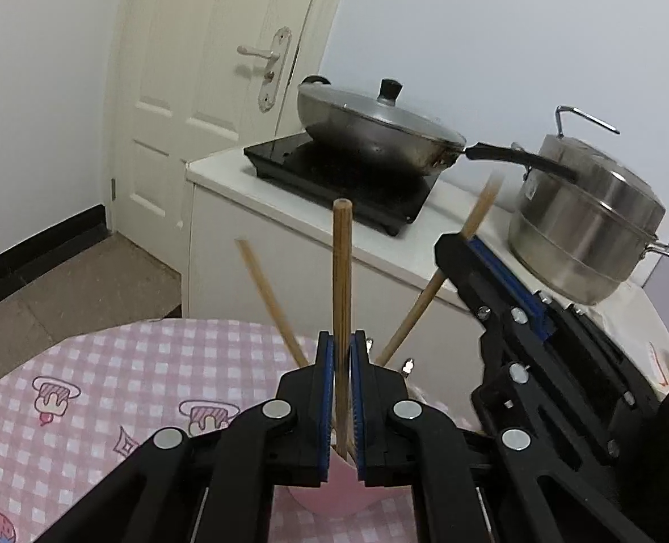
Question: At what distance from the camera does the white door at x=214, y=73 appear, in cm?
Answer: About 92.0 centimetres from the camera.

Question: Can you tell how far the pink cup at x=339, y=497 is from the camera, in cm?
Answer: I'd estimate 19.5 centimetres.

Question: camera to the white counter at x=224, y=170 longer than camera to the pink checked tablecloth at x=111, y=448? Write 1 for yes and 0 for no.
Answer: 1

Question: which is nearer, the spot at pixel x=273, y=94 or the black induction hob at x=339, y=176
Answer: The black induction hob at x=339, y=176, I think.

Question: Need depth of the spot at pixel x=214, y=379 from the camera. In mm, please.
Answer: 305 millimetres from the camera.

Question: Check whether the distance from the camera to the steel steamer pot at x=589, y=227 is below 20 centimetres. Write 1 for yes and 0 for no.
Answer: 0

